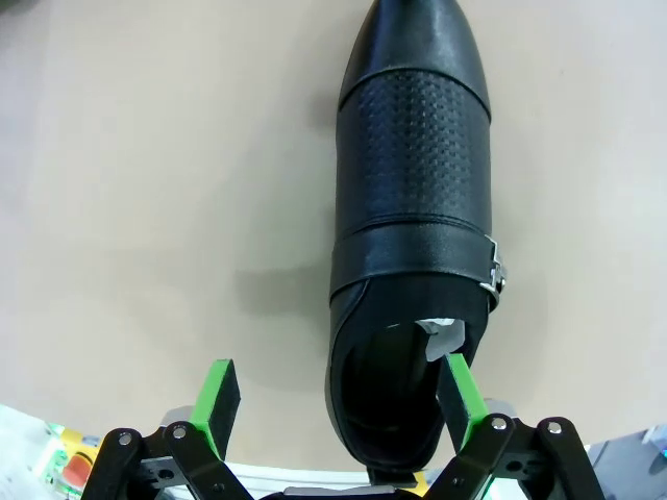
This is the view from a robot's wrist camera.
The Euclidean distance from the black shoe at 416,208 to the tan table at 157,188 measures 6.3 in.
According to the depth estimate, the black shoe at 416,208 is 5.9 in from the camera.
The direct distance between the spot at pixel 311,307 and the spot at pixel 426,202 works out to 4.8 in.
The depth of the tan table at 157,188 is 8.6 in.
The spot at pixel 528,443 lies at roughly 3.4 in from the camera.
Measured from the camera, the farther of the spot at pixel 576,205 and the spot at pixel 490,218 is the spot at pixel 576,205.
